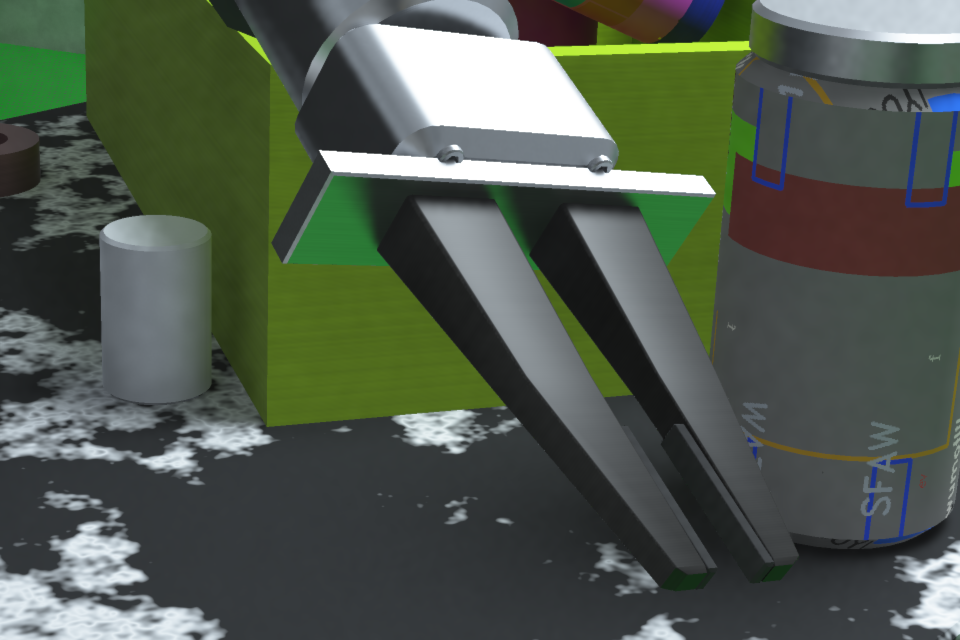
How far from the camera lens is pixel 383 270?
65.1 centimetres

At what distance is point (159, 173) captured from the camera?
81.8cm

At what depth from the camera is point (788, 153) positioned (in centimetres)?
55.5

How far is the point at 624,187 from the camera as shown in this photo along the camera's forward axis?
1.207ft

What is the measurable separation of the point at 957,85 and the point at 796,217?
5.6 centimetres

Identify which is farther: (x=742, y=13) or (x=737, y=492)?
(x=742, y=13)

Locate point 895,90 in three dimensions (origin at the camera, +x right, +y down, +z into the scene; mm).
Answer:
(112, -62, 543)

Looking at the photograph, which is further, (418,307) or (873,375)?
(418,307)

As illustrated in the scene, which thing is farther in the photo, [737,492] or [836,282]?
[836,282]

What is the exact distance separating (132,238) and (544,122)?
0.32 meters

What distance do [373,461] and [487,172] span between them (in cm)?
29.6

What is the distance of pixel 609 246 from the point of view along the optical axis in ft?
1.18

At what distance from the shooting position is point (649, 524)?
311 millimetres

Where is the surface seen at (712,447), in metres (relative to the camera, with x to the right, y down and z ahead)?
(0.038, 0.021, 0.334)

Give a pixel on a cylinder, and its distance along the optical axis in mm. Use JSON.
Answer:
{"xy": [156, 309], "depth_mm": 656}

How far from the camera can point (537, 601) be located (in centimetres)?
55.3

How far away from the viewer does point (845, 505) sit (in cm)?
58.1

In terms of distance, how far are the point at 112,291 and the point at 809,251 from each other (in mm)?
234
